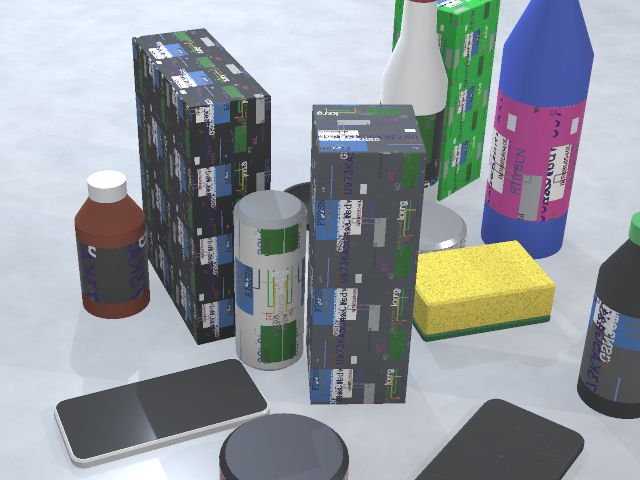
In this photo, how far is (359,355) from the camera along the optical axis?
0.786 m

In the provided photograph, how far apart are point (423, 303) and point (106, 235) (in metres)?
0.255

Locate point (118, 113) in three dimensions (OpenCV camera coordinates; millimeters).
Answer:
(-227, -143, 1232)

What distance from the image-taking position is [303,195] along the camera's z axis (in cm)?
105.8

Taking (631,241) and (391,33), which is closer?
(631,241)

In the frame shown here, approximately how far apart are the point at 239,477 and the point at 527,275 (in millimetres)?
326

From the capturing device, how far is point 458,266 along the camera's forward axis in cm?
90.7

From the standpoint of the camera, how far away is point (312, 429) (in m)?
0.732

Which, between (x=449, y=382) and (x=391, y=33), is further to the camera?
(x=391, y=33)

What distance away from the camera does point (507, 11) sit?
1.562 metres

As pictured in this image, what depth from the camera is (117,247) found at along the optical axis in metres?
0.860

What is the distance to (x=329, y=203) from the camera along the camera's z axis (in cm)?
71.9

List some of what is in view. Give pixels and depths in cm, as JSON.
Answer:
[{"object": "box", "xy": [363, 251], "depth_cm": 74.0}, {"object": "sponge", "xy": [479, 291], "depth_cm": 87.6}]

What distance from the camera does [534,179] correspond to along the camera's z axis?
0.948m

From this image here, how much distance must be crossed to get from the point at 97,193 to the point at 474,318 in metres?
0.315

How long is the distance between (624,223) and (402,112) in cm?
38.5

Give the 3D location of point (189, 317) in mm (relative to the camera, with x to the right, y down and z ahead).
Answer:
(-104, 62, 873)

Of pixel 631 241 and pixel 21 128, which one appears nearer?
pixel 631 241
